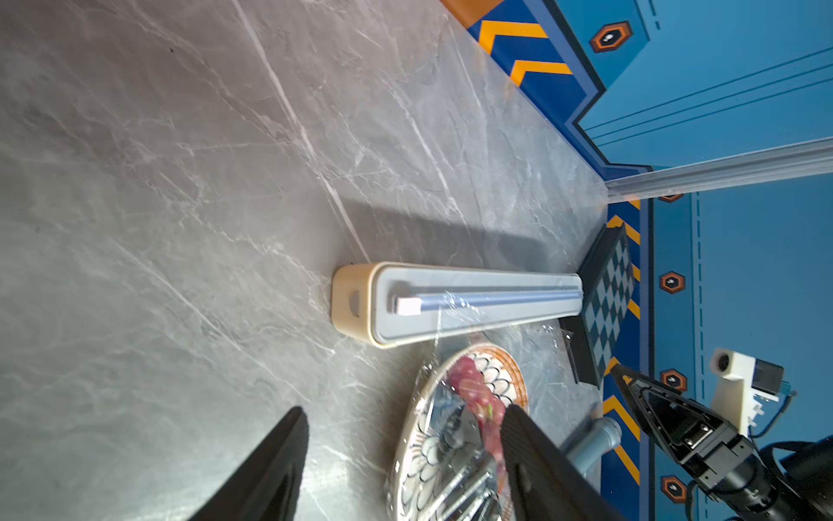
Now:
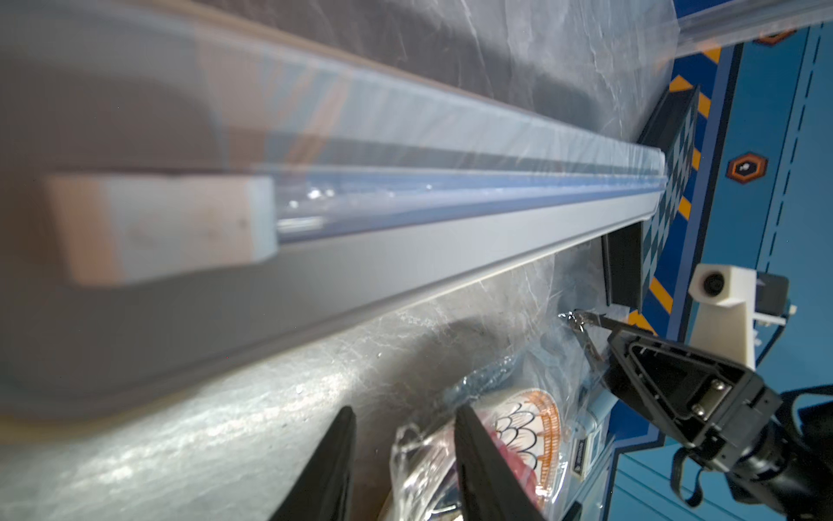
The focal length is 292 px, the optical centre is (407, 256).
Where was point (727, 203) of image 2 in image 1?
[664, 307]
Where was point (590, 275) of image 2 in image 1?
[555, 355]
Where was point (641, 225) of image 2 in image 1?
[583, 321]
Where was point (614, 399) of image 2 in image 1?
[588, 463]
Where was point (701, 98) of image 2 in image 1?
[630, 232]
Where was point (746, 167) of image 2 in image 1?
[671, 281]
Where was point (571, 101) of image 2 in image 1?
[524, 244]
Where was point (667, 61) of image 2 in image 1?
[600, 209]
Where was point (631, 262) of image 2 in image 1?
[582, 348]
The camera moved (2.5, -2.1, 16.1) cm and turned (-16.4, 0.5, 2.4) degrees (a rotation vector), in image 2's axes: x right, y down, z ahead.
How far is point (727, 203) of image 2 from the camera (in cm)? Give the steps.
In image 1: (664, 307)
Lens distortion: small
Corrected for the turn = (664, 307) rotated by (16.4, -0.5, -2.4) degrees = (659, 212)
Disparity in x = 659 − 727 = -68 px
Pixels from centre = 659 − 407 = 252 px
Depth = (focal length × move right − pixels from centre × move ahead) ÷ disparity = (292 × 2.5 − 252 × 16.1) ÷ (-68) = (730 − 4057.2) ÷ (-68) = -3327.2 ÷ (-68) = 48.9 cm
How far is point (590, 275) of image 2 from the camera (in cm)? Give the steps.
In image 1: (555, 355)
Lens distortion: small
Corrected for the turn = (555, 355) rotated by (16.4, -0.5, -2.4) degrees = (547, 262)
Disparity in x = 547 − 590 = -43 px
Pixels from centre = 547 − 407 = 140 px
Depth = (focal length × move right − pixels from centre × move ahead) ÷ disparity = (292 × 2.5 − 140 × 16.1) ÷ (-43) = (730 − 2254) ÷ (-43) = -1524 ÷ (-43) = 35.4 cm
